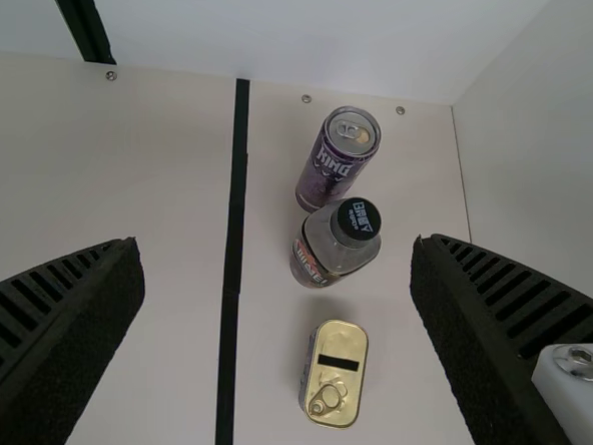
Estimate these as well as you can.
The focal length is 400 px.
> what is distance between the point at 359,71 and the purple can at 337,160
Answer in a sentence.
In the real scene, the point at 359,71 and the purple can at 337,160 are separated by 220 millimetres, point to point.
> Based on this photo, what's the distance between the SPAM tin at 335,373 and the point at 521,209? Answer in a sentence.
The segment joining the SPAM tin at 335,373 and the point at 521,209 has a length of 280 millimetres.
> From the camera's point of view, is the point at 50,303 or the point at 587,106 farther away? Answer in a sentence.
Of the two, the point at 587,106 and the point at 50,303, the farther is the point at 587,106.
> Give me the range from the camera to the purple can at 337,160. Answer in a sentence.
The distance between the lens and the purple can at 337,160 is 370 millimetres.
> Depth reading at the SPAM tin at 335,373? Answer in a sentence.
Seen from the camera, the SPAM tin at 335,373 lies at a depth of 395 millimetres.
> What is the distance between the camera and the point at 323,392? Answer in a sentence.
The point at 323,392 appears at a camera distance of 387 millimetres.
